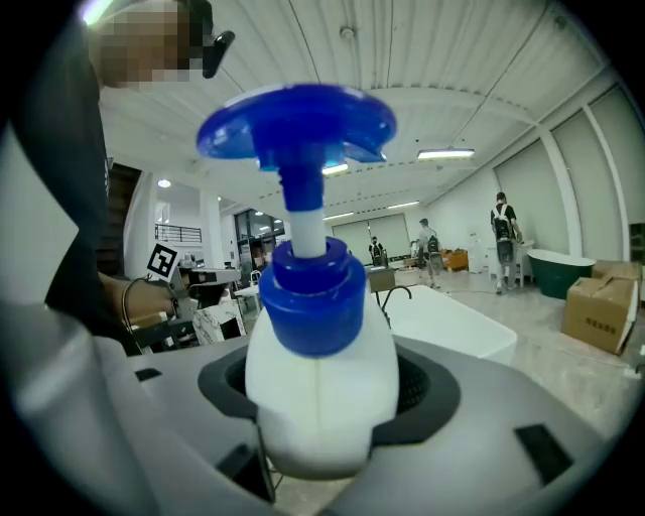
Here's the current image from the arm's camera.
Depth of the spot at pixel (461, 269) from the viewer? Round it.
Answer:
About 364 cm.
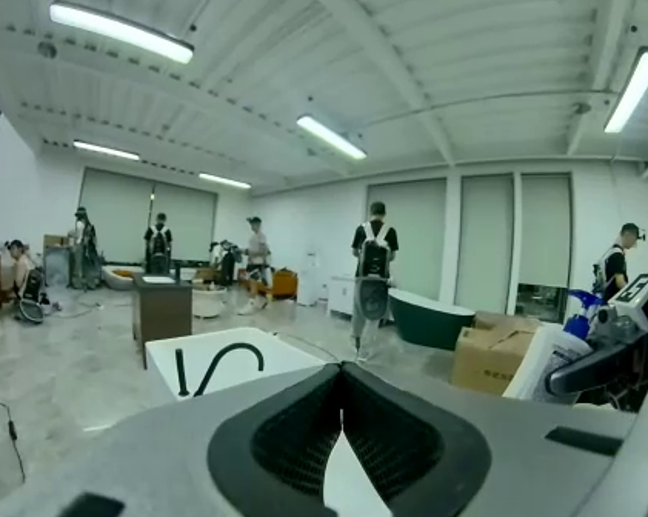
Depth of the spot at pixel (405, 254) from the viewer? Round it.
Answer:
About 376 cm.
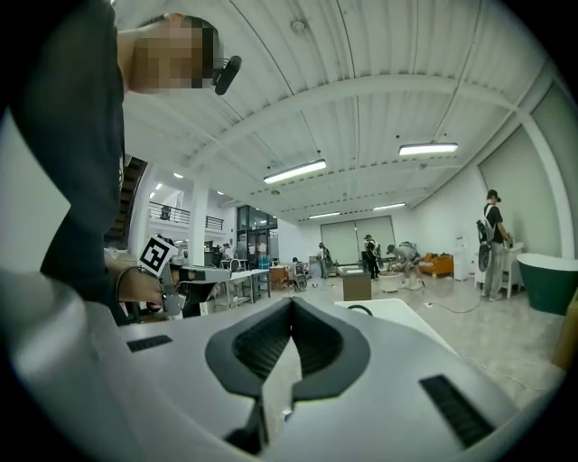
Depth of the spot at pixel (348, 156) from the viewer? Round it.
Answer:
About 225 cm.
